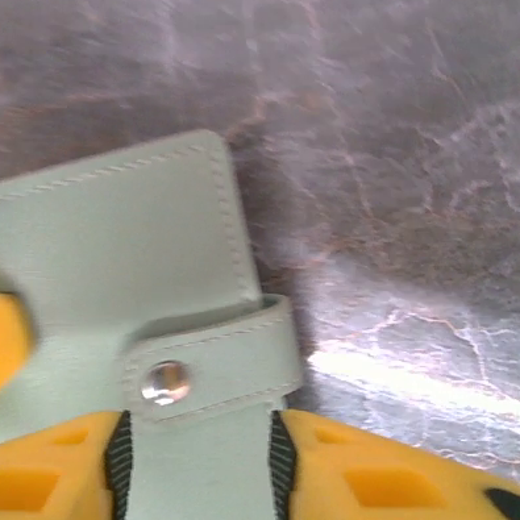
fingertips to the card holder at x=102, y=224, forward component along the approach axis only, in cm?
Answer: 3.2 cm
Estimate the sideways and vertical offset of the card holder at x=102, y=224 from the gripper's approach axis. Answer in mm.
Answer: Left by 21 mm, then up by 27 mm
